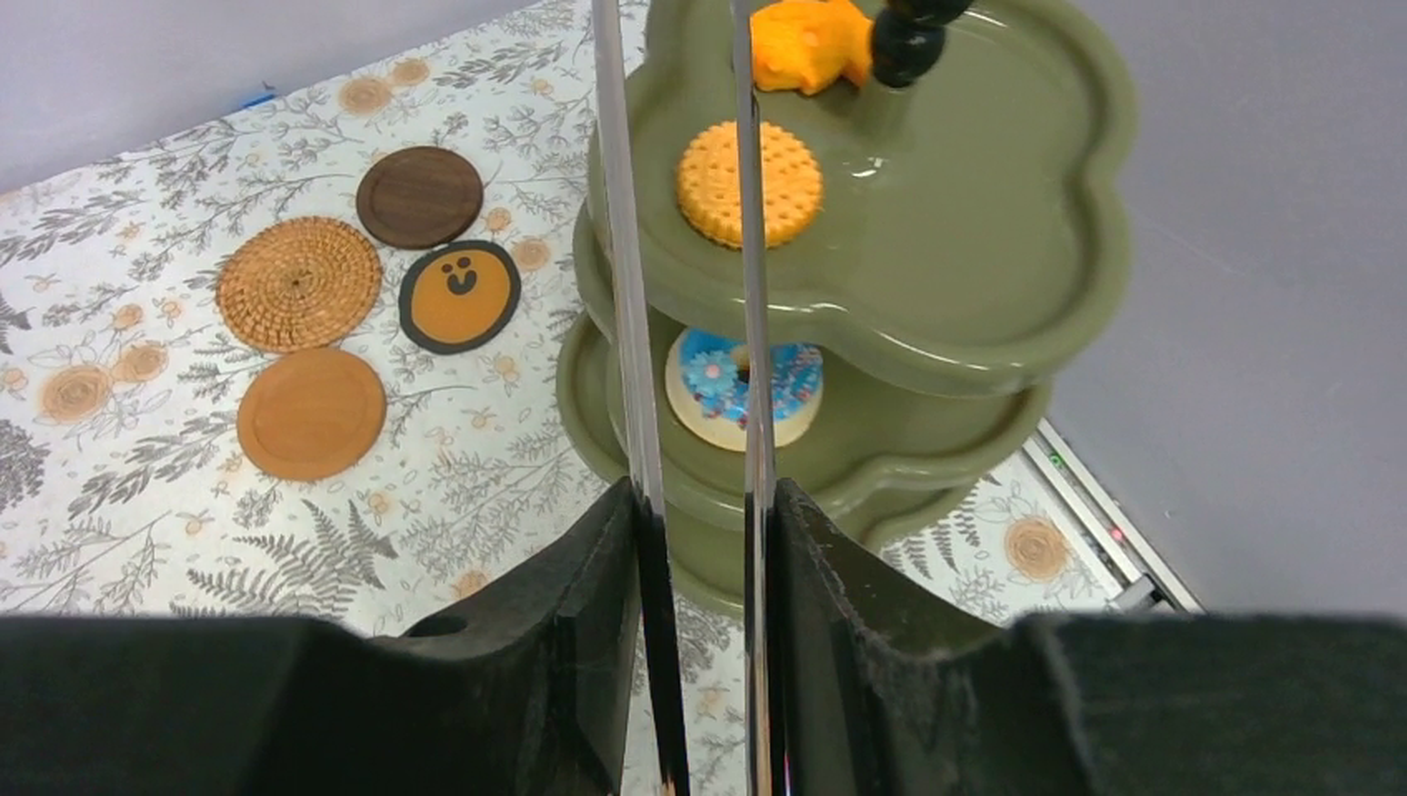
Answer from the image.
As the camera sees it, how much left or right, up or down, and forward or back does the orange smiley coaster at column 462, row 286 need to travel to get to the smooth round wooden coaster at column 309, row 418? [mm]

left 82, then down 92, then back 46

Camera stays still; the woven coaster at column 301, row 277 moves. Right or left to be horizontally centred?

right

Is the orange smiley coaster at column 462, row 286 too wide to fit in a gripper that opens to 60 mm? Yes or no?

yes

Fingers open to 55 mm. Is the smooth round wooden coaster at column 309, row 418 narrow enough for them? Yes or no?

no

To get to the woven coaster at column 301, row 277, does the smooth round wooden coaster at column 309, row 418 need to travel up or down in the frame?

up

For grasp planning: is the width of the woven coaster at column 301, row 277 more than 140 mm? Yes or no?

no

